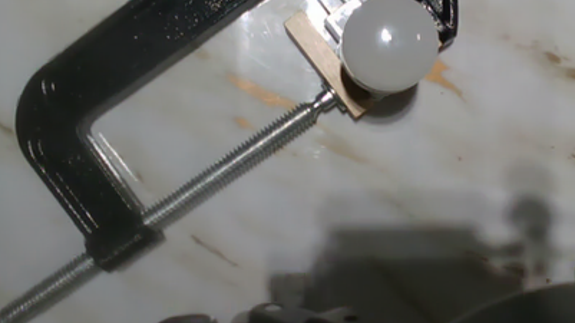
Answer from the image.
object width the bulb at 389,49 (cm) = 4.9
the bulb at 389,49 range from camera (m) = 0.314
